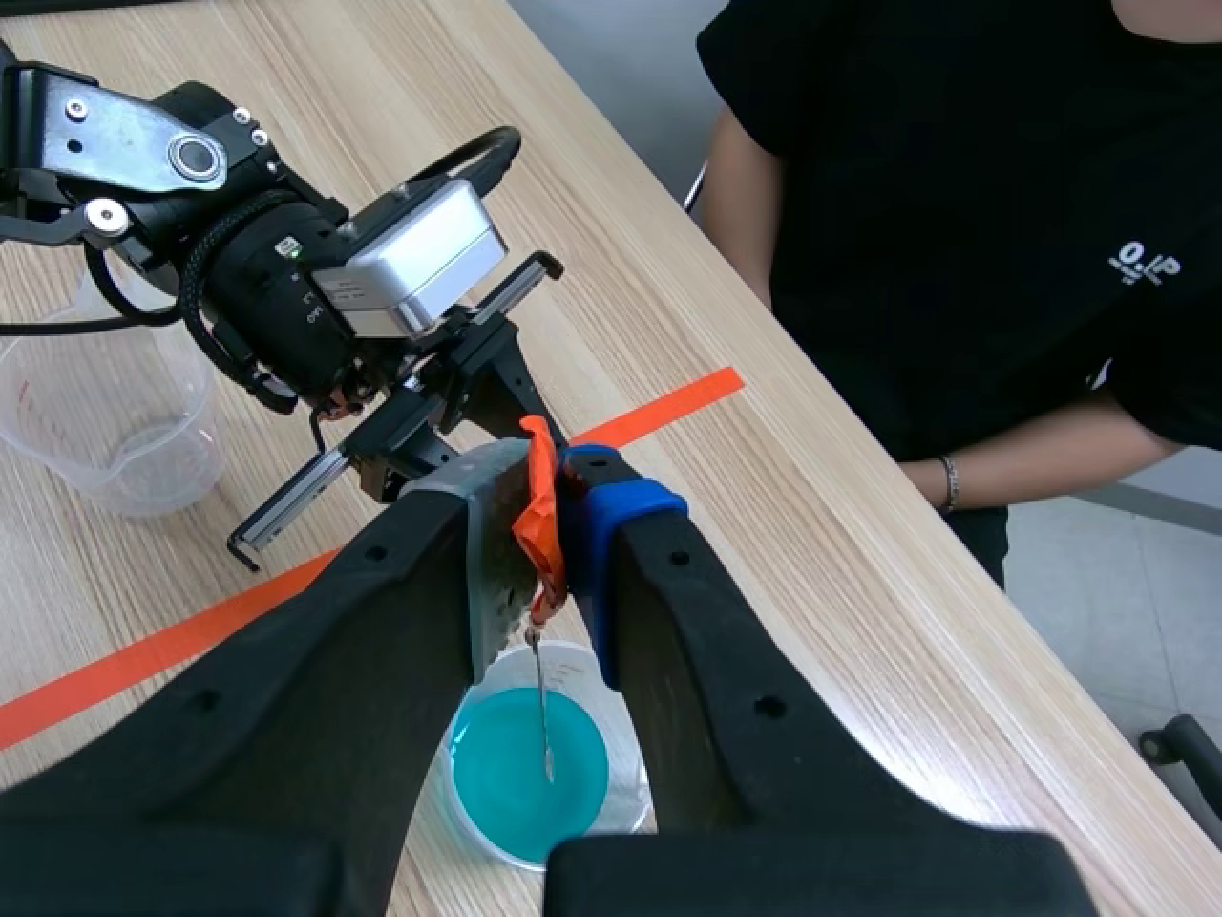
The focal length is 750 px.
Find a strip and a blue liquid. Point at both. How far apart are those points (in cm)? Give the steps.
Strip: at (73, 692), depth ≈ 36.1 cm
Blue liquid: at (524, 812), depth ≈ 36.3 cm
Gap across the image ≈ 22.9 cm
Depth gap = 36.3 - 36.1 = 0.2 cm
Straight-line distance = √(gap across the image² + depth gap²) = √(22.9² + 0.2²) = 22.9 cm
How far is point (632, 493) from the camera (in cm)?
10.5
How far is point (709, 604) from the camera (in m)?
0.08
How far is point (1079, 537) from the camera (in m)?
1.49
